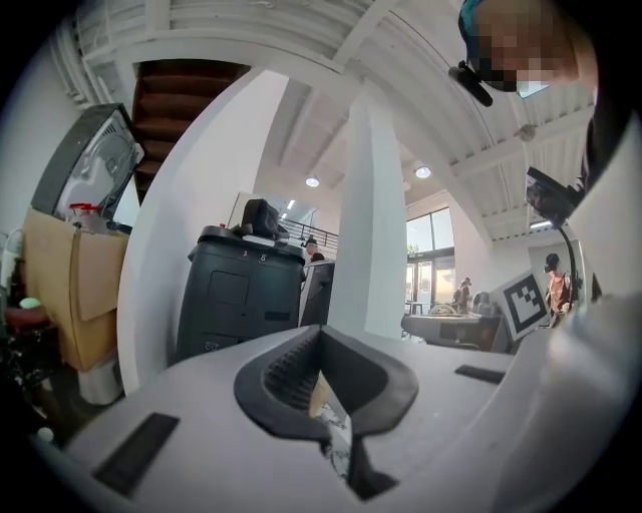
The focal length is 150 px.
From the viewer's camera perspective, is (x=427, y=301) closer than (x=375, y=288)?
No

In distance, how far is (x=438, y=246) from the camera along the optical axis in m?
4.59

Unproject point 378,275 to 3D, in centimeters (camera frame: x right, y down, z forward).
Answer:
(19.2, 6.9, 48.1)

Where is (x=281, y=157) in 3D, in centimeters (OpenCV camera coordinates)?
(-158.2, -389.2, 537.9)

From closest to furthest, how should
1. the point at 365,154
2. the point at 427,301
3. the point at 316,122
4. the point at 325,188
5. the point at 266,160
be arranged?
the point at 365,154 → the point at 316,122 → the point at 427,301 → the point at 266,160 → the point at 325,188

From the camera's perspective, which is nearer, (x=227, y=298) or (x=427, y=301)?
(x=227, y=298)

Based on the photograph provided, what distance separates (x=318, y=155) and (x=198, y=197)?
18.937 ft

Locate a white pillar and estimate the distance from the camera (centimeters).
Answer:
(367, 220), 53.6 centimeters

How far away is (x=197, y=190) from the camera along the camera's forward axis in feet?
2.05

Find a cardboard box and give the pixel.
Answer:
(71, 291)

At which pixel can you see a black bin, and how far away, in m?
(237,295), 0.554 m

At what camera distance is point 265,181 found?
546.3cm

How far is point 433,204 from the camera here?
4.79 m

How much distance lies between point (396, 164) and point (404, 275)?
54.5 cm

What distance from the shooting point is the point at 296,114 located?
12.399 ft

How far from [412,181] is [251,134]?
567.7cm

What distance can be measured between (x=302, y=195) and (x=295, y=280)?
5950mm

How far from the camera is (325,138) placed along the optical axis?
4.58 m

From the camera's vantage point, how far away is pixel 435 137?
118.0 cm

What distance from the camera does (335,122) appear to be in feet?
12.96
